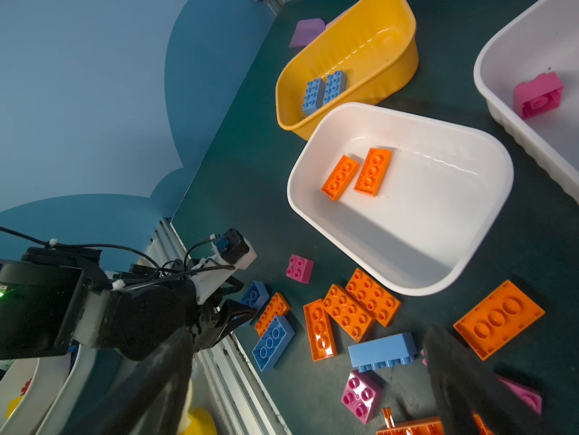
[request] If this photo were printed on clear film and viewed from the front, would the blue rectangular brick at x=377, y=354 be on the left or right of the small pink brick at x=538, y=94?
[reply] left
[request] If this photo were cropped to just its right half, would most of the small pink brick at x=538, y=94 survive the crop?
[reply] yes
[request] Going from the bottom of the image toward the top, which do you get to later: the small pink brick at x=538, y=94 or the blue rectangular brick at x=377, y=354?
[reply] the small pink brick
